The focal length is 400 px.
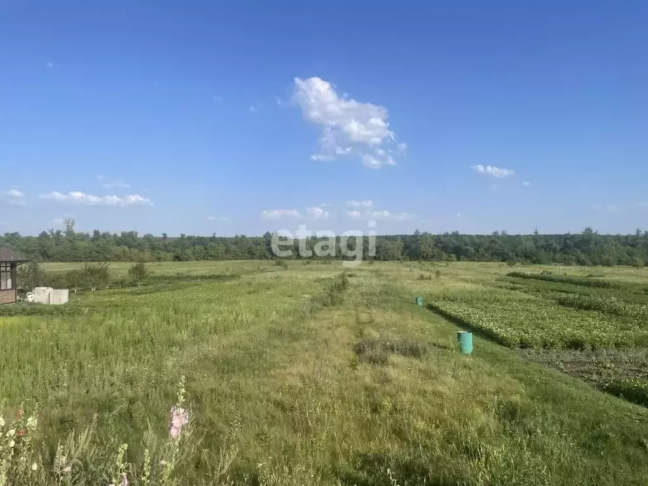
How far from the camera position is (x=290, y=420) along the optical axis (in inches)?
238

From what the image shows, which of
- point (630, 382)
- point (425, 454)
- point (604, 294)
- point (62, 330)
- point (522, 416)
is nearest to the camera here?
point (425, 454)

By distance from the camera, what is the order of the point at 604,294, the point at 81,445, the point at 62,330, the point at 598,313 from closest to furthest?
the point at 81,445 < the point at 62,330 < the point at 598,313 < the point at 604,294

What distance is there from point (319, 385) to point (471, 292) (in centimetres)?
2502

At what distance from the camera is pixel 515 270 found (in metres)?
61.7

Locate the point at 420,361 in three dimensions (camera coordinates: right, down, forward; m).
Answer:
(2.37, 2.94, 9.93)

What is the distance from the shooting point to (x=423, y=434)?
558cm

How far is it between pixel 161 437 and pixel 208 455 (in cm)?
75

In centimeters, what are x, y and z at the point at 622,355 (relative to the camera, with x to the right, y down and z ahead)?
(901, 339, 1210)

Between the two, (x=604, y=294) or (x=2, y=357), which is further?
(x=604, y=294)

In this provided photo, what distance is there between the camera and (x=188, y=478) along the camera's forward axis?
4.28 meters

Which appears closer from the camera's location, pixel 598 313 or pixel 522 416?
pixel 522 416

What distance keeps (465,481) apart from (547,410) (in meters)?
3.15

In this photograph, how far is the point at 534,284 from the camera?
125ft

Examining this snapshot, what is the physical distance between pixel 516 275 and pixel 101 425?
52.3 metres

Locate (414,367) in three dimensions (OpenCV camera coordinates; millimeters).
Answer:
(2101, 2901, 9343)

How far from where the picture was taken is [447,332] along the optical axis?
1526 cm

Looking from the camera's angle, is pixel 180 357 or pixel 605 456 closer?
pixel 605 456

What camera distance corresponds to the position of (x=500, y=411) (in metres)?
6.44

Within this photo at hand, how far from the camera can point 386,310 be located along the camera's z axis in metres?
20.3

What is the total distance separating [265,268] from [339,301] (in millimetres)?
48209

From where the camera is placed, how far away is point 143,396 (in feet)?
22.9

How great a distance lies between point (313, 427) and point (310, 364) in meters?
3.81
